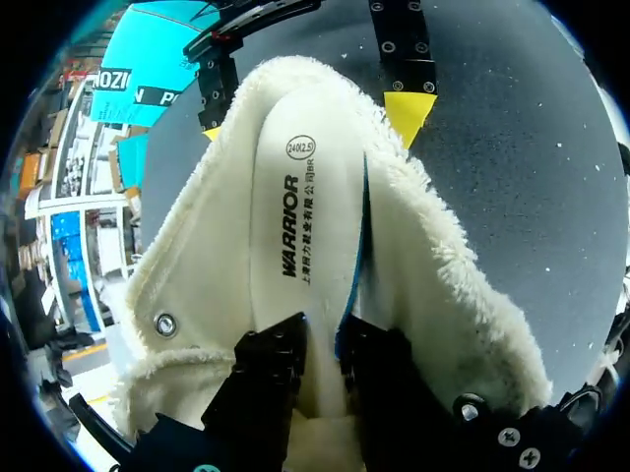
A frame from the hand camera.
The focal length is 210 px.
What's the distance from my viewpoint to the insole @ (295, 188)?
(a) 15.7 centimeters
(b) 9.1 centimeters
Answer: b
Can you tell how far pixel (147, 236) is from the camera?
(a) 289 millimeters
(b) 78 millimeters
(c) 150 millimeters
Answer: a
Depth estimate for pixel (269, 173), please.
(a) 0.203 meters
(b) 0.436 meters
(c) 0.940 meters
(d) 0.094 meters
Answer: d
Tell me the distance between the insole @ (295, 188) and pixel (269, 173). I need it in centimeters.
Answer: 1.6 centimeters.
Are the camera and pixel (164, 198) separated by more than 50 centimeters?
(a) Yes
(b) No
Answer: b
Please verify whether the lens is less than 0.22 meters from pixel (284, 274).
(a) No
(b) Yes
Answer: b
